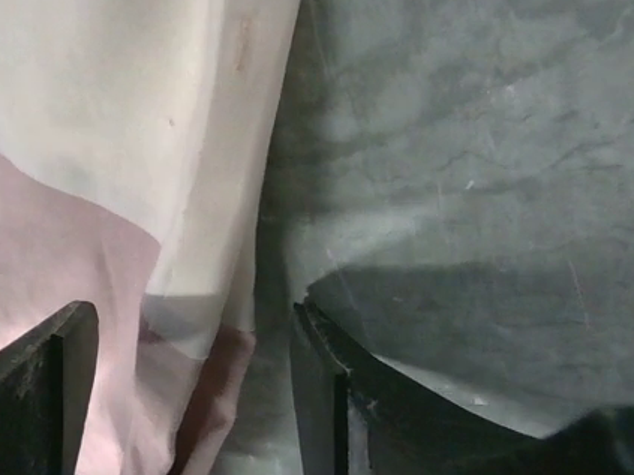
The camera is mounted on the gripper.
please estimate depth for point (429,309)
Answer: 0.130 metres
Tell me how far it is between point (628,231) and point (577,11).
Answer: 0.033 metres
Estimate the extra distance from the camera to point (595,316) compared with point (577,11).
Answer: 0.025 metres
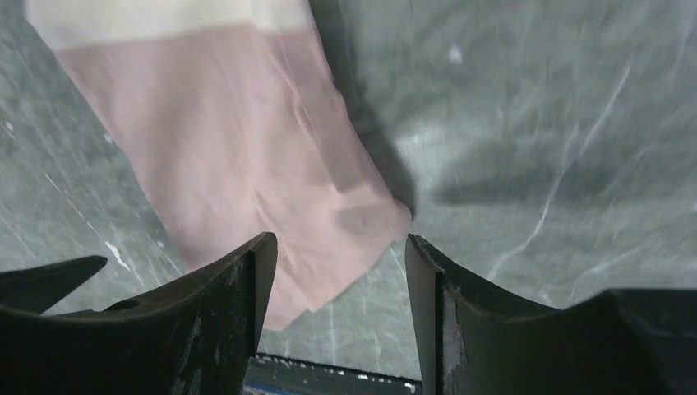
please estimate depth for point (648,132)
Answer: 0.114 metres
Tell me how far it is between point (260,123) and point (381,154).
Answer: 0.060 metres
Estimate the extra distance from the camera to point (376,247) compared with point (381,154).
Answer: 0.034 metres
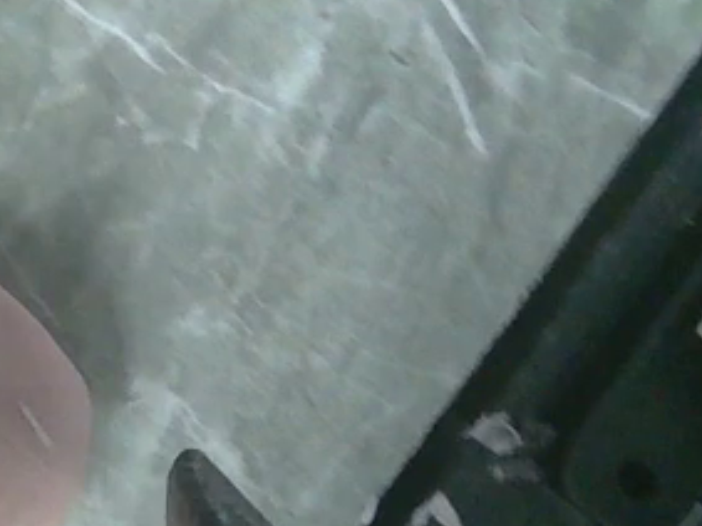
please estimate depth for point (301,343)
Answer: 0.180 metres
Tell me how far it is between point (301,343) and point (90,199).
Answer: 0.044 metres
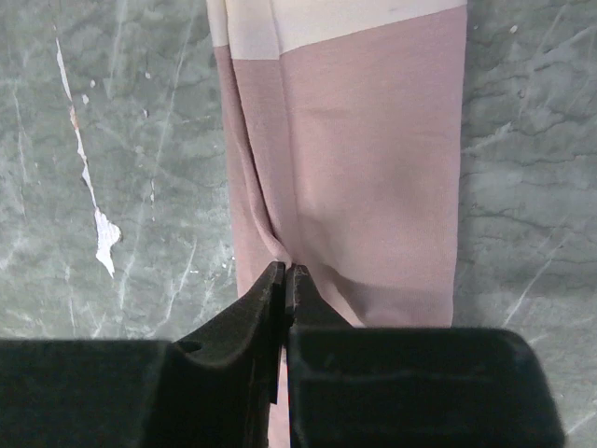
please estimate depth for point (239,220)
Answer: 0.172 metres
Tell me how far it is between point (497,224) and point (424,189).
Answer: 0.028 metres
